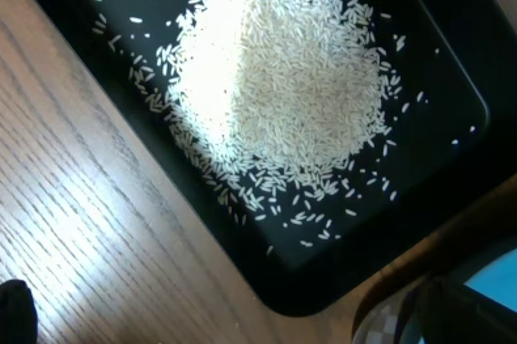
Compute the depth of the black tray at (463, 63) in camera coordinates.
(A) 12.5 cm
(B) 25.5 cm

B

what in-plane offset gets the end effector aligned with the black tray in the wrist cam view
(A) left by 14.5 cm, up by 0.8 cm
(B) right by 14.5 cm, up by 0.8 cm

B

